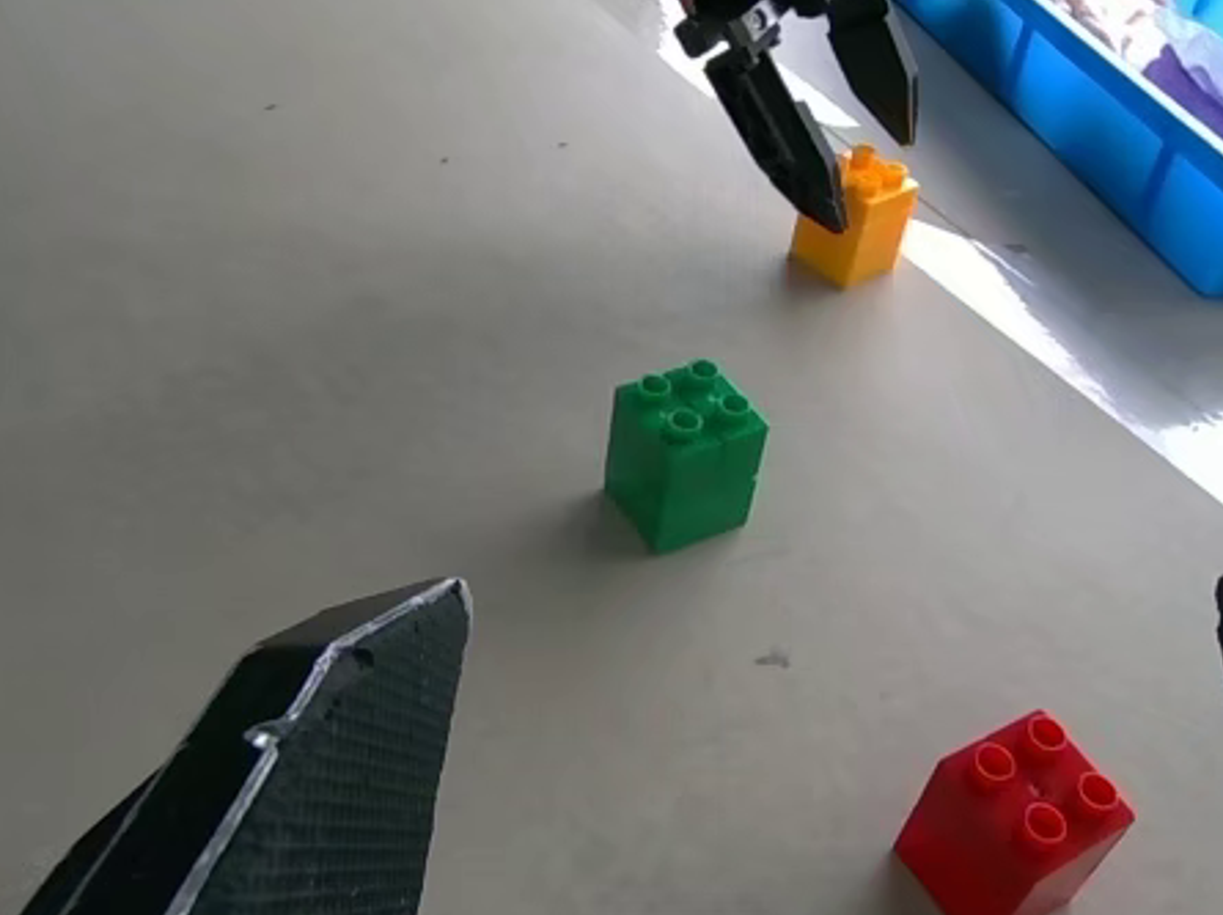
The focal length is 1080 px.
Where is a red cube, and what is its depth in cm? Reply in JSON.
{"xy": [1018, 817], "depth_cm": 21.0}
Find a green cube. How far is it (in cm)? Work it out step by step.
Pixel: (688, 435)
Opposite edges: (656, 374), (712, 535)
Size in the image = sqrt((712 - 656)^2 + (535 - 374)^2) = 170 px
Actual size ≈ 4.6 cm
Depth = focal length * actual size / size in the image = 1080 * 4.6 / 170 = 29.2 cm
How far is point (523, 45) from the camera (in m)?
0.486
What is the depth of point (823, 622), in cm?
28.0
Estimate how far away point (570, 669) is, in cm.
25.8
